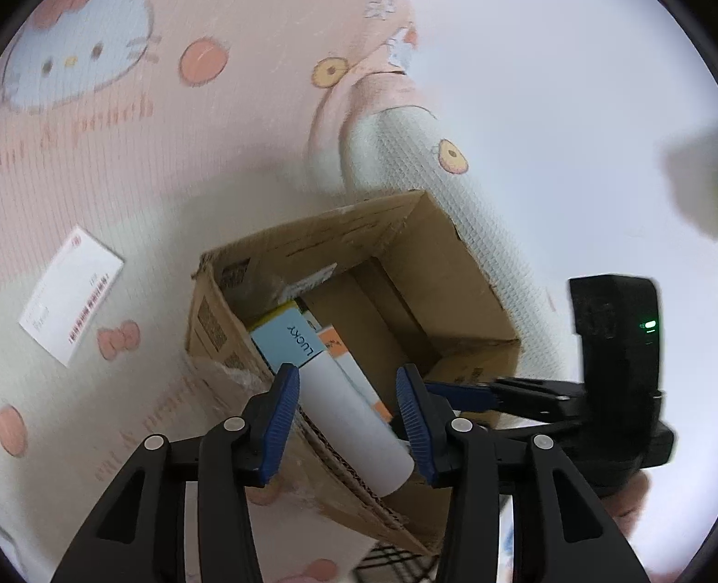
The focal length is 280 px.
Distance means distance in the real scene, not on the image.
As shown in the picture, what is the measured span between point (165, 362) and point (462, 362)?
37.0 centimetres

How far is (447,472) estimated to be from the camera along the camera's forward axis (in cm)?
6.2

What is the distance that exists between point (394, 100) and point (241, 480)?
445 mm

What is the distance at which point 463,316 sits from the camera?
0.356m

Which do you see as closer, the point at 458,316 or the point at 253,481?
the point at 253,481

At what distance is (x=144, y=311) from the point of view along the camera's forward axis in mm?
255

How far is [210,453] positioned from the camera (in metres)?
0.059

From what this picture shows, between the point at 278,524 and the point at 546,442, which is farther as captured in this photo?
the point at 278,524

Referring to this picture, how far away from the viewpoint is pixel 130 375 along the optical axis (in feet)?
0.725

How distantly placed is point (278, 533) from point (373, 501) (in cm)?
22.3

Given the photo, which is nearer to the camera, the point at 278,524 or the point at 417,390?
the point at 417,390

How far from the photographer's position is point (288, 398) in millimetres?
99

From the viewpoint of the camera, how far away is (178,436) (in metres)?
0.233

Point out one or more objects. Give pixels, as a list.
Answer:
- light-blue book marked LUCKY (284, 342)
- pink cartoon mat (127, 152)

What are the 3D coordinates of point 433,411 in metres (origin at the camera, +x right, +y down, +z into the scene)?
(0.025, 0.039, 0.085)

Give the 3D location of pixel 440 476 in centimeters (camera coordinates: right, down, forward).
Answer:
(2.2, 5.0, 6.2)

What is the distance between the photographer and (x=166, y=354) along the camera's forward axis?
25.8 cm
